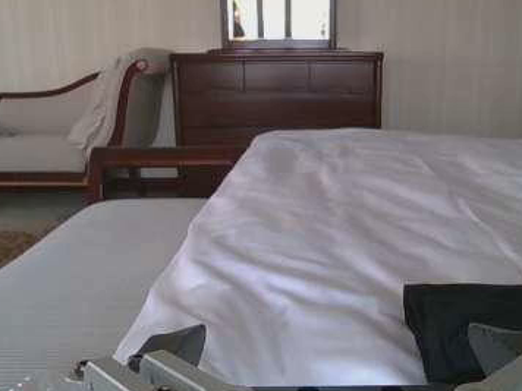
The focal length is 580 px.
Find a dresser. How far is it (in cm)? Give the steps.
Pixel: (235, 94)
Edge pixels: (175, 98), (380, 98)
Apparent span = 380 - 175 = 205 px
Physical span ≈ 113.4 cm
Depth = focal length * physical span / apparent span = 580 * 113.4 / 205 = 320.8 cm
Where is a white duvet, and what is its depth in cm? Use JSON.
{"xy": [293, 265], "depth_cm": 66.3}
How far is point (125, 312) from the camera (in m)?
0.952
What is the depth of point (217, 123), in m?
3.230
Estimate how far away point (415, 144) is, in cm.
150.1
